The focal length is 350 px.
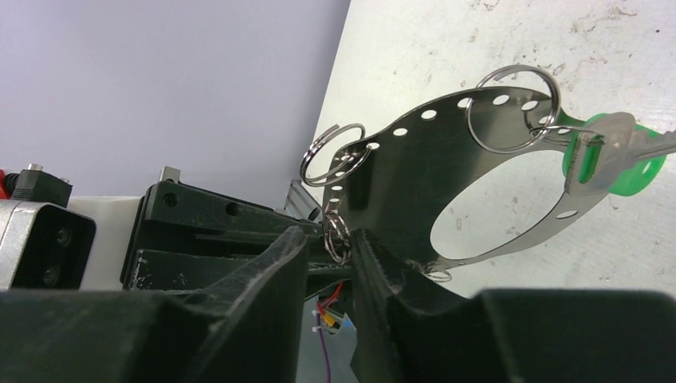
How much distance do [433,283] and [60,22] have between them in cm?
68.8

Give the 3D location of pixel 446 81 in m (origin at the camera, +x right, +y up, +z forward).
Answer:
(0.123, 0.120, 0.381)

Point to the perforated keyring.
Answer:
(414,175)

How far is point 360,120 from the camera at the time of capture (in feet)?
1.781

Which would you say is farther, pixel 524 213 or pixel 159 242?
pixel 524 213

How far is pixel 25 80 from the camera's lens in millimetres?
533

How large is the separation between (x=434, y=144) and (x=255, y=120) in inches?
23.30

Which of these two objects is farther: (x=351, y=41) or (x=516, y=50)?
(x=351, y=41)

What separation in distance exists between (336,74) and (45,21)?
46.3 cm

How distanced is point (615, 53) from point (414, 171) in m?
0.199

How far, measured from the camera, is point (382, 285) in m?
0.083

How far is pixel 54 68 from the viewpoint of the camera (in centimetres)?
54.1

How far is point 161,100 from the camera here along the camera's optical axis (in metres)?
0.612

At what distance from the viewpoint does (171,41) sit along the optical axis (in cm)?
58.7

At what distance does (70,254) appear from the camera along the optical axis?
16.6 cm

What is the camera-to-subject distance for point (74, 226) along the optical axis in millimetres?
166

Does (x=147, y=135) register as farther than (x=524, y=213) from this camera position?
Yes

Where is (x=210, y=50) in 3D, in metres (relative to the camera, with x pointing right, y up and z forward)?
(-0.223, 0.250, 0.613)
